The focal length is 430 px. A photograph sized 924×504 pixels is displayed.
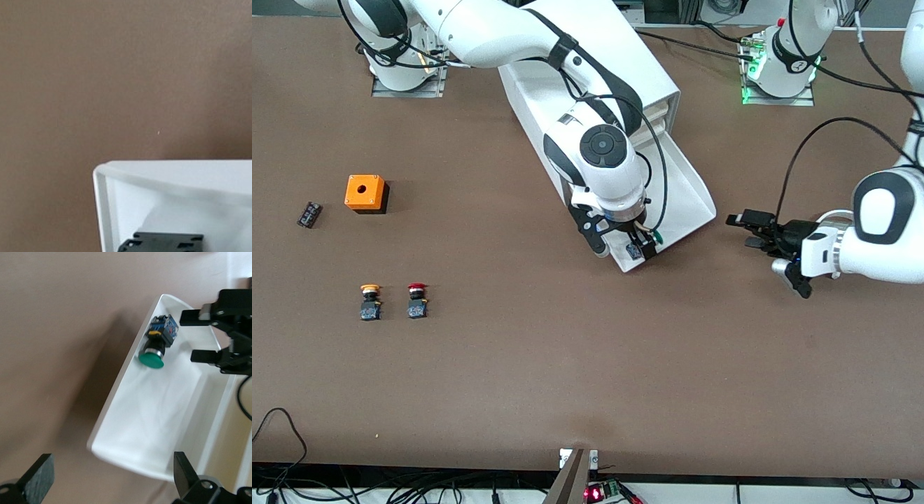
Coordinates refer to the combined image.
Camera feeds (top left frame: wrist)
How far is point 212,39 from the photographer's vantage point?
9.48 inches

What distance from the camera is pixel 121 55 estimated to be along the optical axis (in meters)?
0.259

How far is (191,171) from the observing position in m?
0.204

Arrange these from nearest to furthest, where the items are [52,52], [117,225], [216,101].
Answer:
[117,225] → [216,101] → [52,52]

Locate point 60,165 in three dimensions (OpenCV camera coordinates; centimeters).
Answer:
(-4.1, 2.6, 28.4)

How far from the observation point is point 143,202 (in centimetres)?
21.8

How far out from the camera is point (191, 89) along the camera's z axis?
0.249 meters

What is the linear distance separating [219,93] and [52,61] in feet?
0.337

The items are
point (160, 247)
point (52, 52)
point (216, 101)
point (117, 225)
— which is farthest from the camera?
point (52, 52)

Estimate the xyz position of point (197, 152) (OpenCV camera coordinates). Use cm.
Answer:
(4.3, 1.6, 25.3)

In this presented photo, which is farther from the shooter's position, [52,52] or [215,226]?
[52,52]

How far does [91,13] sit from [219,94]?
0.088 m

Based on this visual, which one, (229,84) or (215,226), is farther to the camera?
(229,84)

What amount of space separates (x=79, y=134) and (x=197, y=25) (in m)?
0.098

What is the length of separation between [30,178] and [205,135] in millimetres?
121

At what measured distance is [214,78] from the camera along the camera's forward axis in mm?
244

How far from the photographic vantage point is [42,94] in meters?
0.280

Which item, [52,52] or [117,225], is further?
[52,52]

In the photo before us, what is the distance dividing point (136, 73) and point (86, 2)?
0.049 meters

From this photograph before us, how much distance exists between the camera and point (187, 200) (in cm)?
20.8

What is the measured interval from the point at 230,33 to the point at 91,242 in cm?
16.1

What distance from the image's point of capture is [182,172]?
0.204 m

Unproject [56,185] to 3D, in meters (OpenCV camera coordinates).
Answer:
(-0.045, 0.040, 0.287)
